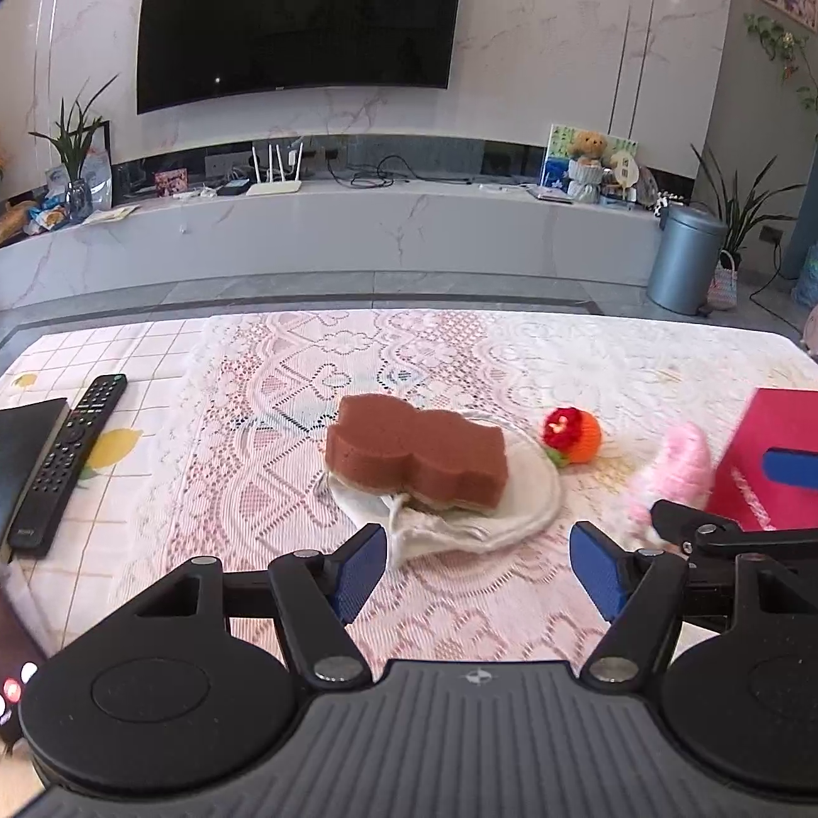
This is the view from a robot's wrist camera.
Q1. The small orange-and-red knitted ball located at <571, 433> — how wide is it in reality in inches? Answer in a sentence.
A1. The small orange-and-red knitted ball located at <571, 433> is approximately 2 in in width.

Q2. Identify whichever of the small orange-and-red knitted ball located at <571, 433> and the brown sponge located at <382, 447> lies farther from the camera. Answer in a sentence.
A2. Of the small orange-and-red knitted ball located at <571, 433> and the brown sponge located at <382, 447>, the more remote from the camera is the small orange-and-red knitted ball.

Q3. Check the length of the brown sponge located at <382, 447>. [inches] Answer in a sentence.
A3. Judging from the image, the brown sponge located at <382, 447> is about 5 in long.

Q4. how far away is the remote control located at <72, 458> from the camera in this shot
[inches] Answer in a sentence.
A4. From where the picture was taken, the remote control located at <72, 458> is about 11 in away.

